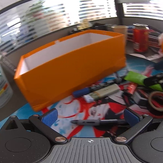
Prompt: Camera-to-pen at (97, 122) range? Reply in plain English.
Response: The pen at (97, 122) is at a depth of 0.172 meters.

Prompt: What is the true 3D distance from point (17, 24) to the pen at (97, 122)? Reply in plain English.
Response: In the real scene, point (17, 24) and the pen at (97, 122) are separated by 0.505 meters, point to point.

Prompt: Please report the distance between the lens and point (103, 45). Reply in plain English.
Response: The estimated depth of point (103, 45) from the camera is 0.229 meters.

Prompt: Which is nearer to us in this shot, point (17, 24) or point (101, 131)? Reply in plain English.
Response: Between point (101, 131) and point (17, 24), the nearer to the camera turns out to be point (101, 131).

